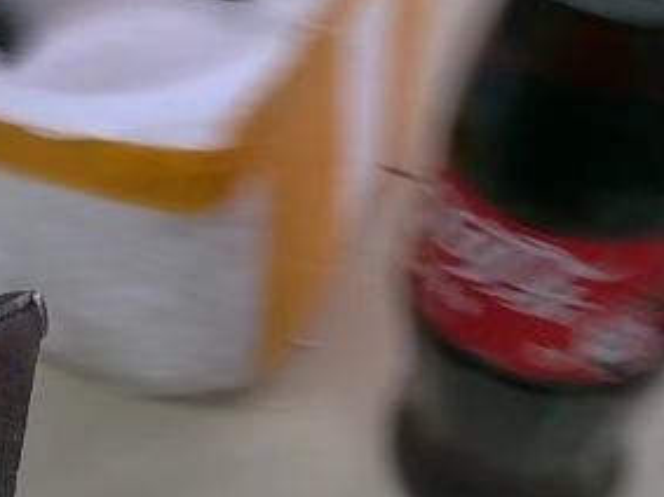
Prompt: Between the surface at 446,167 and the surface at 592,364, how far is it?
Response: approx. 4.4 centimeters

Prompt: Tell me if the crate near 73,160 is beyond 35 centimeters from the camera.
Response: nope

